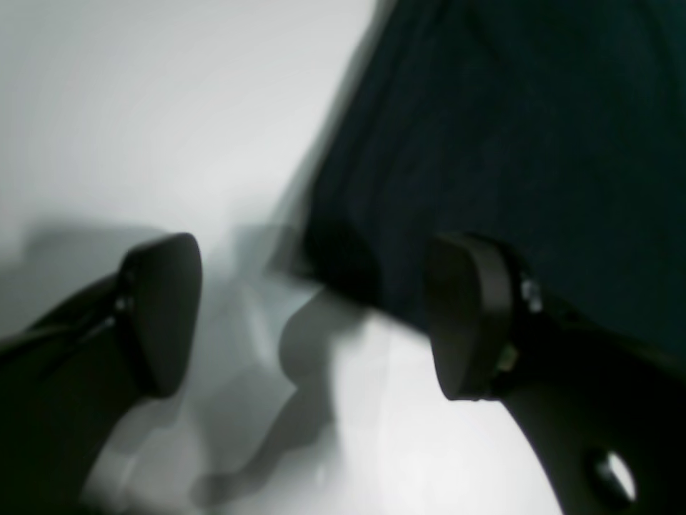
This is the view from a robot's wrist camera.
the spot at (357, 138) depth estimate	15 cm
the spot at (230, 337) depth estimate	12 cm
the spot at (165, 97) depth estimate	13 cm
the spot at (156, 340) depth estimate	8 cm
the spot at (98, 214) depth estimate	11 cm
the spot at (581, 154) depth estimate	20 cm
